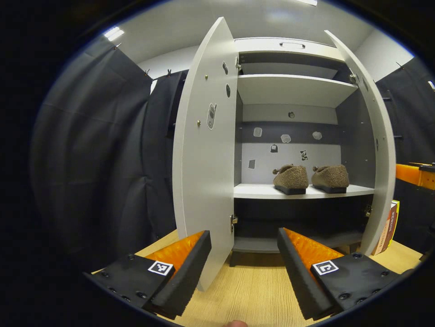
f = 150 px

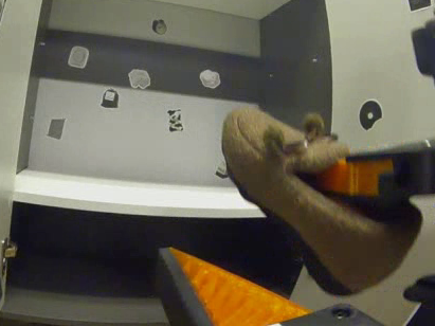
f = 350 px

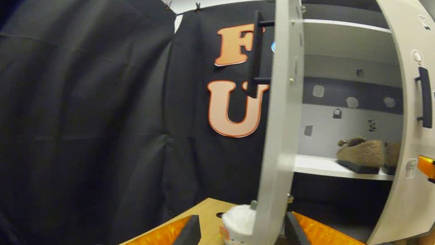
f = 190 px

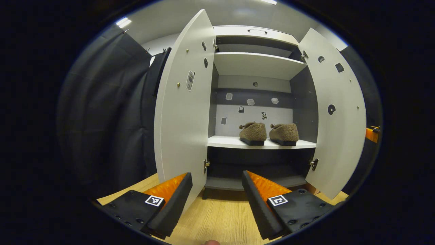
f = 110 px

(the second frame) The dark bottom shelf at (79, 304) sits 0.509 meters from the camera.
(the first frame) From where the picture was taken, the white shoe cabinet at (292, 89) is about 0.483 meters away.
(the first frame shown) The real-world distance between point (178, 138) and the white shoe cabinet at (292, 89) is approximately 0.569 meters.
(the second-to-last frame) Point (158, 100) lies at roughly 1.075 meters from the camera.
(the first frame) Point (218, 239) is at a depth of 0.314 meters.
